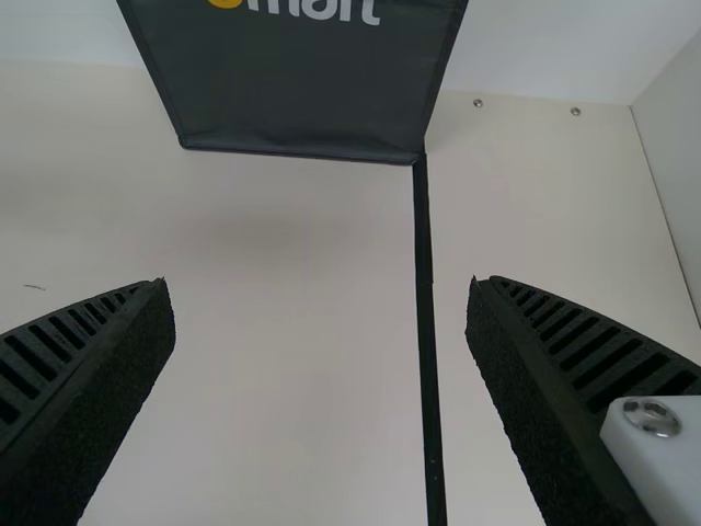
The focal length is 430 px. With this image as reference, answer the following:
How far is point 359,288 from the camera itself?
46.0cm

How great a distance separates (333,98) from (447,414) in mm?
340

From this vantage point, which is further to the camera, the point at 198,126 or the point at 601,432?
the point at 198,126

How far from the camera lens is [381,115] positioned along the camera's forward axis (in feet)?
1.551

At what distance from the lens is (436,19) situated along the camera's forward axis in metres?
0.365

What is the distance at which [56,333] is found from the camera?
8.5cm

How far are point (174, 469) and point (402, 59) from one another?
0.427 m

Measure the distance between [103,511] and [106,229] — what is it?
277 mm

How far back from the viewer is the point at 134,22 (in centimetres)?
37.6

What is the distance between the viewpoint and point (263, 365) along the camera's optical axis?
0.419 m

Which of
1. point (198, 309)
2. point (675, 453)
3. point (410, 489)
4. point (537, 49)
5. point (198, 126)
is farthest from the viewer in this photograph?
point (537, 49)

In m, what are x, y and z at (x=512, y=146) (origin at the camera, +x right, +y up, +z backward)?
(0.209, 0.151, -0.558)

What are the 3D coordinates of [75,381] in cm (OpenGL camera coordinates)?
(-4.8, -2.1, -7.4)

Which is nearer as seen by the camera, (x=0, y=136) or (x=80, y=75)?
(x=0, y=136)

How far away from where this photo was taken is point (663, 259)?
1.642 feet

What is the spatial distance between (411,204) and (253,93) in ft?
0.700

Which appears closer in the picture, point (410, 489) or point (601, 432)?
point (601, 432)

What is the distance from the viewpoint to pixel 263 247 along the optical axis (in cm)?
47.4

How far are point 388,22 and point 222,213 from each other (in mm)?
262

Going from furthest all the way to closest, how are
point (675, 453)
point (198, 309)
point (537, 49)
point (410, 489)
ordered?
point (537, 49) → point (198, 309) → point (410, 489) → point (675, 453)

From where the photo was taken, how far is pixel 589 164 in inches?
21.80

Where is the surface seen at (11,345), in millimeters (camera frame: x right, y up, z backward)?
(-65, -16, -81)

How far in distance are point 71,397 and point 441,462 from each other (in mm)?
382
